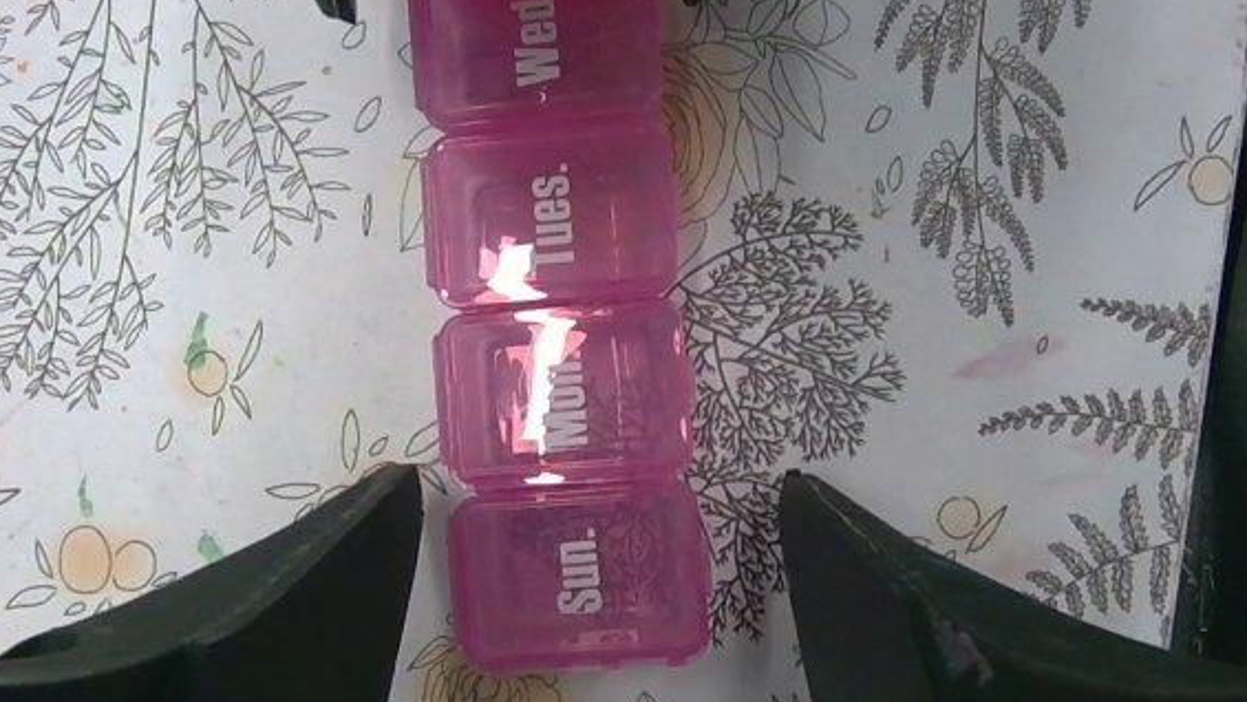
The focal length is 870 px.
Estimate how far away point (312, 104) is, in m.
0.162
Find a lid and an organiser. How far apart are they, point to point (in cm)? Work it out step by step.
Lid: pixel (572, 577), depth ≈ 13.3 cm
Organiser: pixel (563, 367), depth ≈ 13.4 cm
Gap in the image plane ≈ 3.2 cm
Depth gap = 13.4 − 13.3 = 0.1 cm
Distance = √(gap in the image plane² + depth gap²) = √(3.2² + 0.1²) = 3.2 cm
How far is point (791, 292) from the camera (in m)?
0.154
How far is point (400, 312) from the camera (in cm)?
16.0
